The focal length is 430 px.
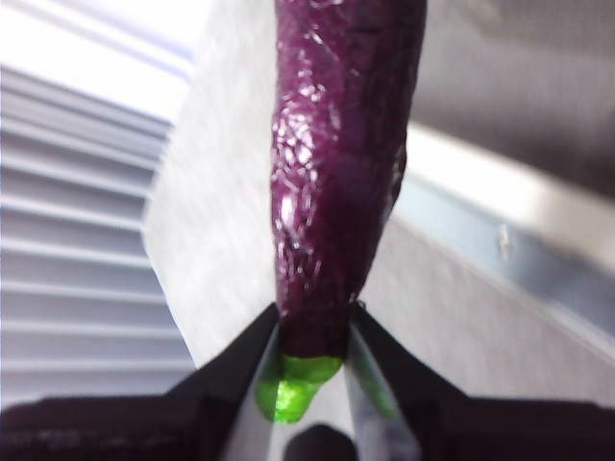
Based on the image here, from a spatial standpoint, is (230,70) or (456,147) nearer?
(456,147)

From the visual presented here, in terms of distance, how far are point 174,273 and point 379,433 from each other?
1.676 feet

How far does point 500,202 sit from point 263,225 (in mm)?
232

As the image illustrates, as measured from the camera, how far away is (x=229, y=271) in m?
0.445

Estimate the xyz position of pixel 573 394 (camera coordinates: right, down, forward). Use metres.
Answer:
(0.109, 0.070, 0.184)

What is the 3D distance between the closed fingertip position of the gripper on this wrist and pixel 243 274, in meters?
0.296

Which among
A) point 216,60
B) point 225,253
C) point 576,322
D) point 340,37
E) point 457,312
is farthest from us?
point 216,60

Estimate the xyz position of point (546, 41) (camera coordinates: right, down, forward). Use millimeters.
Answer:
(116, -94, 218)

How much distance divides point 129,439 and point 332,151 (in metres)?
0.065

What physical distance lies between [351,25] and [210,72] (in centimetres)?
54.0

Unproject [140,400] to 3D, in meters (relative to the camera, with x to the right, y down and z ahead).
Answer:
(-0.023, 0.023, 0.057)

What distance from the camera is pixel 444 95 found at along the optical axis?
0.866ft

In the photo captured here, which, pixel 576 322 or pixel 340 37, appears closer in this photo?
pixel 340 37

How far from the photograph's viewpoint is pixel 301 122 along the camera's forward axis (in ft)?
0.315

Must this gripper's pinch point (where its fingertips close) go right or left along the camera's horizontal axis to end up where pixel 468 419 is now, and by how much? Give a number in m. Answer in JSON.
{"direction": "right", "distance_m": 0.020}

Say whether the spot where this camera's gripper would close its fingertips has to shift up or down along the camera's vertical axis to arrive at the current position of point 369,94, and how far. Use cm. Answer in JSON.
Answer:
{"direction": "up", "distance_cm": 5.4}

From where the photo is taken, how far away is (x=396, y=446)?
0.273 ft

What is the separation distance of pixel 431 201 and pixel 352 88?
0.178 metres

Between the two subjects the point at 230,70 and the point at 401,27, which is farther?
the point at 230,70

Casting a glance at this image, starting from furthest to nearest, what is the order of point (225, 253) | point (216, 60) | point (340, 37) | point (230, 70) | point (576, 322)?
point (216, 60) → point (230, 70) → point (225, 253) → point (576, 322) → point (340, 37)

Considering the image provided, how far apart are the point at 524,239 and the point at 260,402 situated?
0.162m

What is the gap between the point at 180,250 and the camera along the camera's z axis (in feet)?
1.845

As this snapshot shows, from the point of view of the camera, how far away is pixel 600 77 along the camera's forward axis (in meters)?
0.195

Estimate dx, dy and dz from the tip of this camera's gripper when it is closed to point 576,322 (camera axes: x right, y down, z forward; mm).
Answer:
(113, 14, 54)

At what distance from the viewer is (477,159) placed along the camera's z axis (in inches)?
9.37

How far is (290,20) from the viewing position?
0.093 metres

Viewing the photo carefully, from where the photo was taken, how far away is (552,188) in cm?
20.4
